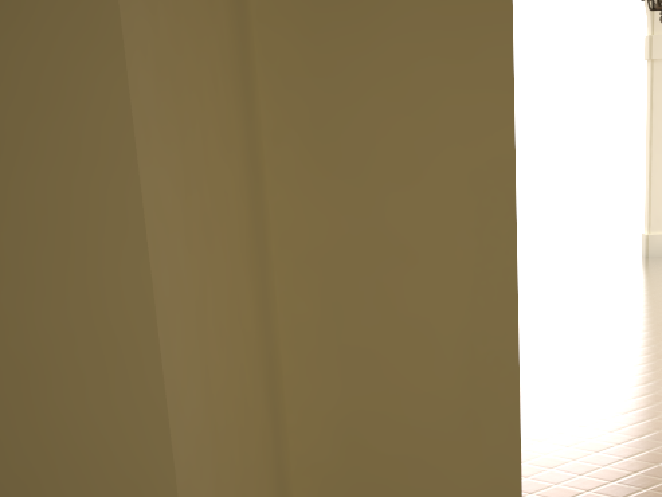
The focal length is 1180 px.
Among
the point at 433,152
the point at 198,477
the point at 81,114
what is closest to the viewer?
the point at 81,114

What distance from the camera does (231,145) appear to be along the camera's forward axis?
185cm

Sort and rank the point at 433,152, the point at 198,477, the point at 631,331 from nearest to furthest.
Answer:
the point at 198,477 → the point at 433,152 → the point at 631,331

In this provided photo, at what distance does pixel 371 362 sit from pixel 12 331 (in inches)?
42.2

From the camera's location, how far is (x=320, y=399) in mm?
2265

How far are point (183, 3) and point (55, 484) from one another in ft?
2.04

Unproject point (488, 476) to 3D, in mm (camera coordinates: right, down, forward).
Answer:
(304, 433, 2255)

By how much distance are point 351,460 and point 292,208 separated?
19.1 inches

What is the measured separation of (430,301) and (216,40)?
2.20 ft

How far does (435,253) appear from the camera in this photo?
2.22 metres

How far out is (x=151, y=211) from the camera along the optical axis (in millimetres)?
1275

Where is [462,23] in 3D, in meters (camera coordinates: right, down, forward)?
(0.23, -0.38, 2.18)

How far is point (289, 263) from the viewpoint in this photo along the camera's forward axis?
2.24 meters

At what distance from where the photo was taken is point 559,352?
1392 cm

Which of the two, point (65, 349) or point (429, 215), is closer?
point (65, 349)

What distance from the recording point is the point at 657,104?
22894mm

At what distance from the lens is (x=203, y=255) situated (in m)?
1.55

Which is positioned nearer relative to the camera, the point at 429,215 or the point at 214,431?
the point at 214,431

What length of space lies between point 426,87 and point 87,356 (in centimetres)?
110

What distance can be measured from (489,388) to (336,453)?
1.06 ft

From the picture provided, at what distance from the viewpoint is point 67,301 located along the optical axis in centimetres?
126

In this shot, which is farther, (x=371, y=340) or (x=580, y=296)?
(x=580, y=296)

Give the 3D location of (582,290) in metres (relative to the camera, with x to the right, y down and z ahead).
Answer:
(4.01, 0.64, 19.01)
